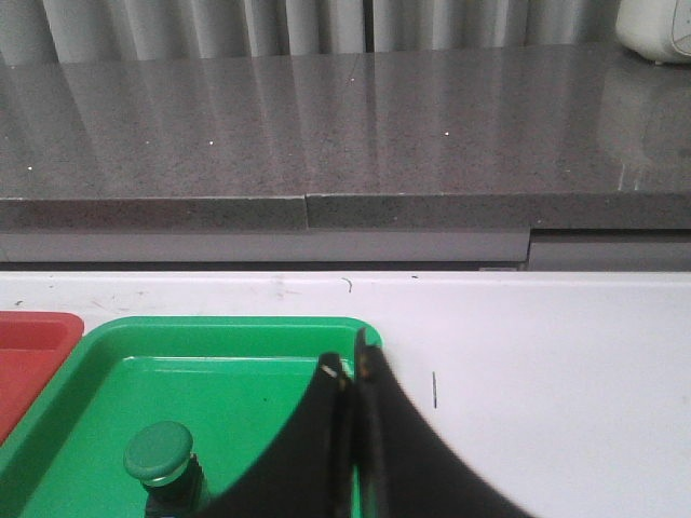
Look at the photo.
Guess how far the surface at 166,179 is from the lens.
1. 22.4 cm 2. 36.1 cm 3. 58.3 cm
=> 3
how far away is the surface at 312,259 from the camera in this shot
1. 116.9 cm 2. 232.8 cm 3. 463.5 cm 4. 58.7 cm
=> 4
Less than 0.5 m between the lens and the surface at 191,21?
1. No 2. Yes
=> 1
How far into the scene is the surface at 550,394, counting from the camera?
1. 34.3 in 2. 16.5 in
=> 2
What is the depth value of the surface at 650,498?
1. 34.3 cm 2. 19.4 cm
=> 1
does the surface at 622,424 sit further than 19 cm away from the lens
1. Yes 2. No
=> 1
